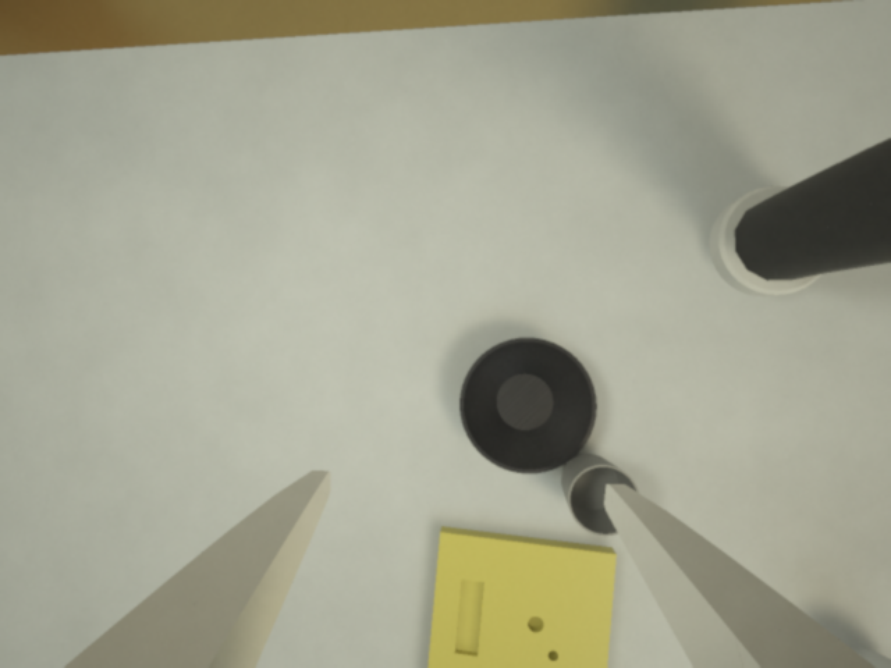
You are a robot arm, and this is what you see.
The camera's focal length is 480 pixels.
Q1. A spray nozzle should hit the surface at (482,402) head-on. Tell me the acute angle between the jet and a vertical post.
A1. approx. 42 deg

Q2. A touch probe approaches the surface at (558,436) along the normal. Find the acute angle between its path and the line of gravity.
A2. approx. 42 deg

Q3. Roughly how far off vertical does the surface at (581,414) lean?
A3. approx. 46 deg

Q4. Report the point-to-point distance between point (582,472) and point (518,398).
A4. approx. 8 cm

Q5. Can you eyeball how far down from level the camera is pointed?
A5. approx. 85 deg

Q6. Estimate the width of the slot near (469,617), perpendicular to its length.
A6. approx. 2 cm

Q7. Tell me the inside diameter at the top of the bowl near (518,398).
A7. approx. 10 cm

